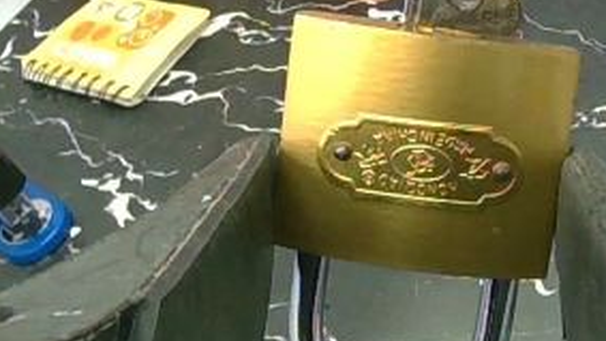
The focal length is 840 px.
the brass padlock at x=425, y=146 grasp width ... 1.8 inches
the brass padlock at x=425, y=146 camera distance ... 5.3 inches
